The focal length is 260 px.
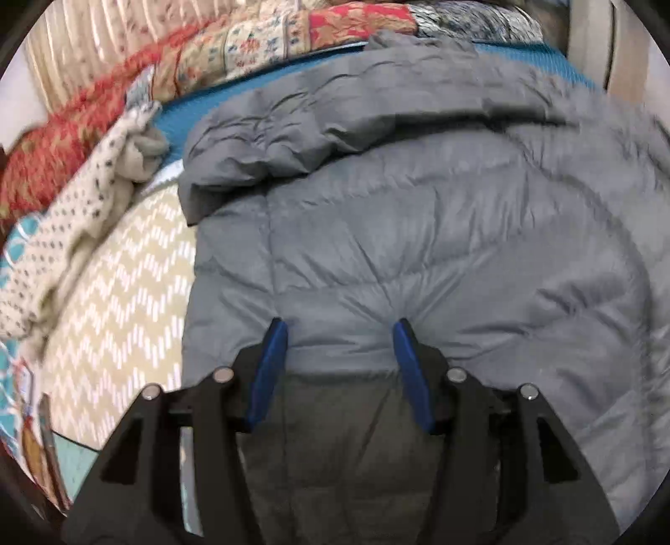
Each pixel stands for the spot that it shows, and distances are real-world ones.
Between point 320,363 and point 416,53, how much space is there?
0.29 m

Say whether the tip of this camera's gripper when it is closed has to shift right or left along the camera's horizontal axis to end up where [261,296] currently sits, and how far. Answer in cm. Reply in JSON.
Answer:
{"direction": "left", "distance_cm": 4.1}

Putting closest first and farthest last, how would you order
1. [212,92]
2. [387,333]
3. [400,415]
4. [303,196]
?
1. [400,415]
2. [387,333]
3. [303,196]
4. [212,92]

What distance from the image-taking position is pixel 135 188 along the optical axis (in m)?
0.27

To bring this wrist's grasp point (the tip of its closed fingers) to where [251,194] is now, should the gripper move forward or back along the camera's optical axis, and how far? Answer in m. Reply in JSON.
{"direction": "forward", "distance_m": 0.048}

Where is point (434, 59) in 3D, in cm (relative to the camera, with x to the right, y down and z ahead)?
(9.6, -20.7, 18.4)

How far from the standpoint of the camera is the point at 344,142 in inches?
6.65

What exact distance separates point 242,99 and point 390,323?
10.14 inches

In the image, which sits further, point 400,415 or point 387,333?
point 387,333

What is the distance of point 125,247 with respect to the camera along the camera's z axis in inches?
8.33

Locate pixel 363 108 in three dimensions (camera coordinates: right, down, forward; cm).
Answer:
(1.9, -11.6, 16.5)

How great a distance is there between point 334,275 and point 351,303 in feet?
0.06

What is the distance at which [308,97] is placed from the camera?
20.1 cm

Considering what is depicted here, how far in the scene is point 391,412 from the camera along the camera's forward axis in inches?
3.79

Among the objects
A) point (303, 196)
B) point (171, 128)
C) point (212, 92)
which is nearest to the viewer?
point (303, 196)

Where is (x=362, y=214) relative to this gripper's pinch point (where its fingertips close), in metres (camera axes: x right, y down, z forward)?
(0.014, -0.064, 0.015)

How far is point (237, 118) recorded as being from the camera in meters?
0.21

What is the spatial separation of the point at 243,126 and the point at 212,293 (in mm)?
160

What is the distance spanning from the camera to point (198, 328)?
131 mm

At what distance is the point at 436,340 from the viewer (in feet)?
0.35

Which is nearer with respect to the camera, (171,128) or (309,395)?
(309,395)

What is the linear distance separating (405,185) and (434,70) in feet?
0.47

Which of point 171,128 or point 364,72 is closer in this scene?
point 364,72

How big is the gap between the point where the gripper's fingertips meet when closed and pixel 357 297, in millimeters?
22

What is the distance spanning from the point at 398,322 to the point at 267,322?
0.07 m

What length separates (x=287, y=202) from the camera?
0.17 m

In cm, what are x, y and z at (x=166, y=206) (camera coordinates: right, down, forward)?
(-19.0, -6.5, 23.6)
